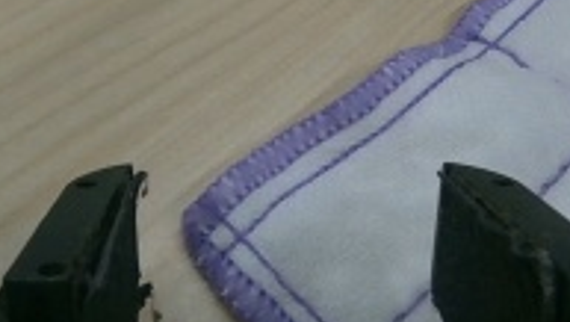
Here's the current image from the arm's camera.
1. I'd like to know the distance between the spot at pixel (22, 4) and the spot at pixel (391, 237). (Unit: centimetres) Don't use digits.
Ten centimetres.
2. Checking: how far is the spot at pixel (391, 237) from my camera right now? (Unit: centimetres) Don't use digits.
Thirteen centimetres.
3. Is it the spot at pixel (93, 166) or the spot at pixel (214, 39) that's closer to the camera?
The spot at pixel (93, 166).
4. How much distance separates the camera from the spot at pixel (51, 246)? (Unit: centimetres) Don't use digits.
Seven centimetres.
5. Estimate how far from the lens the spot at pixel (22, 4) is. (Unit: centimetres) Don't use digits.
Fifteen centimetres.
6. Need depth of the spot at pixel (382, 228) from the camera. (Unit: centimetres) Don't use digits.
Thirteen centimetres.
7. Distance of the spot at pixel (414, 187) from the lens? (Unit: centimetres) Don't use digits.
Fourteen centimetres.
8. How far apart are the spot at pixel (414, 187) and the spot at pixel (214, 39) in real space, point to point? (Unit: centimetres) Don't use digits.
Six centimetres.
